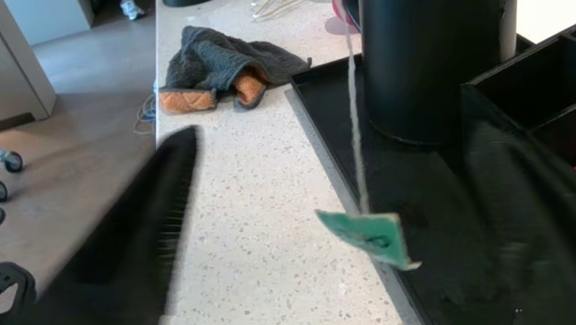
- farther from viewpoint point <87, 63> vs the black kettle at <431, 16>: Point <87, 63>.
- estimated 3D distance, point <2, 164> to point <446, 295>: 2.49 m.
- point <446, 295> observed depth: 0.29 m.
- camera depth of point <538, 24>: 0.54 m.
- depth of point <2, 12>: 2.32 m.
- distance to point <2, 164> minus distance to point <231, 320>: 1.98 m.
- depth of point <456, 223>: 0.33 m.
